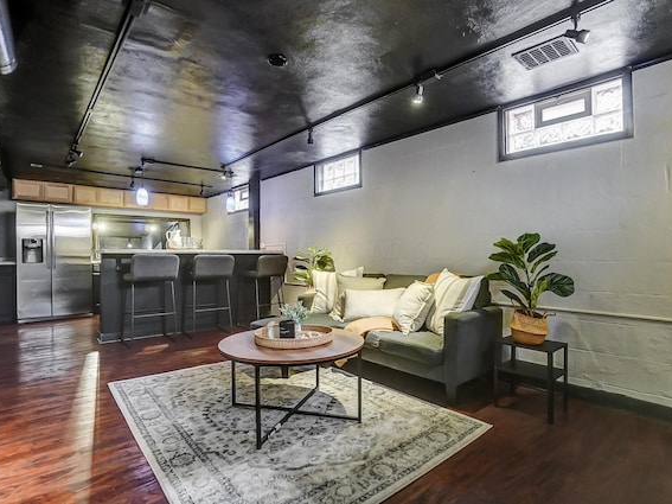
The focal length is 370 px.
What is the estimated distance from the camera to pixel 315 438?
2154mm

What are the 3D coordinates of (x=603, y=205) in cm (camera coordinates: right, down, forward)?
(195, -34, 263)

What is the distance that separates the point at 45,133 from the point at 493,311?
4.75 meters

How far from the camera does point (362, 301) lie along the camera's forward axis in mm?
3508

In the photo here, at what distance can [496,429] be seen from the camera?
87.7 inches

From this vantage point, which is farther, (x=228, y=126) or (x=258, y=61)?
(x=228, y=126)

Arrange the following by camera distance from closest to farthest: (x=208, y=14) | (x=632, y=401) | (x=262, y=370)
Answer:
(x=208, y=14)
(x=632, y=401)
(x=262, y=370)

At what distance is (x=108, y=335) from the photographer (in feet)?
15.5

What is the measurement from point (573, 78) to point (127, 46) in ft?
10.1

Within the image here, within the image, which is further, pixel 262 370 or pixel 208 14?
pixel 262 370

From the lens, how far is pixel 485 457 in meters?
1.93

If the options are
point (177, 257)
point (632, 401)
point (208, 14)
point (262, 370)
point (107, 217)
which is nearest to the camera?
point (208, 14)

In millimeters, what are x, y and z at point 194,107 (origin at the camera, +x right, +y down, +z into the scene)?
(-1249, -1287, 3393)

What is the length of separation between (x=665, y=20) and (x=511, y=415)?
98.7 inches

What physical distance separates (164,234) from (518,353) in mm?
7297

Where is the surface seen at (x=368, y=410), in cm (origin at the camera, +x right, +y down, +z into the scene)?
(22, 106, 249)

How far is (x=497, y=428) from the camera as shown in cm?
224

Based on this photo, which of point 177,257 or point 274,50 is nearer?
point 274,50

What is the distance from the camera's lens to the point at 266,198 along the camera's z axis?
252 inches

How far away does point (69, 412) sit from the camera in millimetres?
2636

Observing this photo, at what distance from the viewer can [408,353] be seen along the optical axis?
2.75 meters

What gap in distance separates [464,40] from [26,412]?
3.78 metres

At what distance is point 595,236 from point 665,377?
3.35ft
